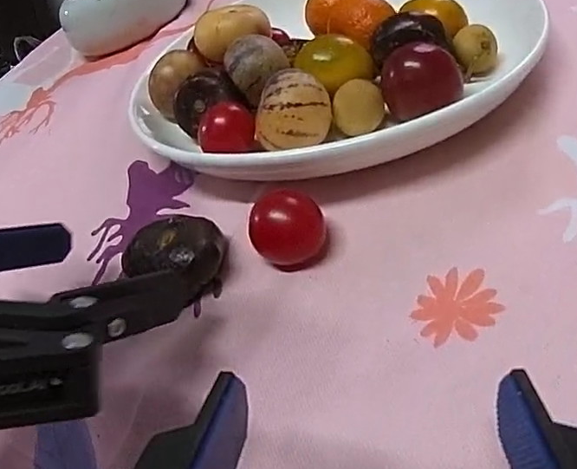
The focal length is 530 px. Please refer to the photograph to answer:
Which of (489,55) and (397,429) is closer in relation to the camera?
(397,429)

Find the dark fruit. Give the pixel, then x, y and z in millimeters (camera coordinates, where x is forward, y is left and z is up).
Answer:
[174,244], at (223, 49, -4)

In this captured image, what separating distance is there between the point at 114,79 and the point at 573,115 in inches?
14.26

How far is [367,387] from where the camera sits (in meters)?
0.173

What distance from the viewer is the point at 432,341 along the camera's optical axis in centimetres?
17.6

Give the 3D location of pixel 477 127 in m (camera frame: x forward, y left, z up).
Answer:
(0.249, -0.093, 0.054)

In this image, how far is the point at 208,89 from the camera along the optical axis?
27.7 cm

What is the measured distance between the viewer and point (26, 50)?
4.180ft

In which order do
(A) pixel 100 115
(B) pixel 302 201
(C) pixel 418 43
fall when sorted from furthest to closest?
1. (A) pixel 100 115
2. (C) pixel 418 43
3. (B) pixel 302 201

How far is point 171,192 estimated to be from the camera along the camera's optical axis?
285 millimetres

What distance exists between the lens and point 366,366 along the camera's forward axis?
0.179 meters

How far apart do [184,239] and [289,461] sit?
103mm

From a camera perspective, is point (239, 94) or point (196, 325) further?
point (239, 94)

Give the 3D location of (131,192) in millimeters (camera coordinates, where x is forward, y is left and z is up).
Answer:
(295, 90, 24)

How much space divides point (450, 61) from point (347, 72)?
2.14 inches

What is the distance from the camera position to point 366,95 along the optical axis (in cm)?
24.7

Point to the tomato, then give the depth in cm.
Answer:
(285, 226), 21.3 cm

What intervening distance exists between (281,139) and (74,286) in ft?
0.430

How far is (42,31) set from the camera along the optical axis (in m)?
1.396
